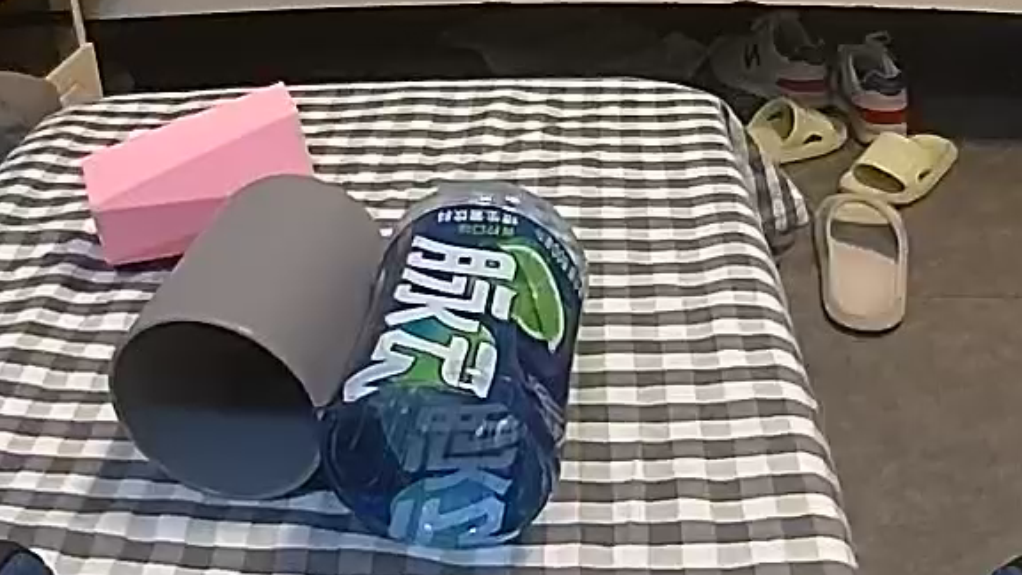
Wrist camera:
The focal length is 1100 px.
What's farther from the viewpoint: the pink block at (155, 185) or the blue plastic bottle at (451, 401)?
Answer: The pink block
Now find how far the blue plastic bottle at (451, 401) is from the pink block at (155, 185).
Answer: 21.3 centimeters
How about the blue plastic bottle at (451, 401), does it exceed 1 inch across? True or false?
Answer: True
